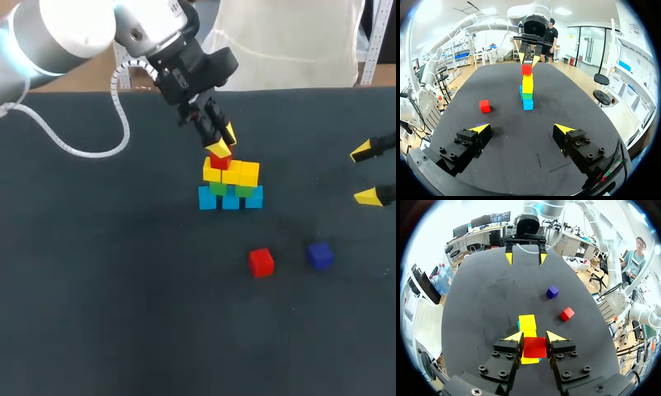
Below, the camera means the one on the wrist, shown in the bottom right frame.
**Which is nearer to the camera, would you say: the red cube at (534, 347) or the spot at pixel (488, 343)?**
the red cube at (534, 347)

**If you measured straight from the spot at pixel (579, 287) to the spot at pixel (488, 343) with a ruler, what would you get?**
42.7 centimeters

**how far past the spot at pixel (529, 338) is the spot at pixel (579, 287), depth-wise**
26.2 centimeters

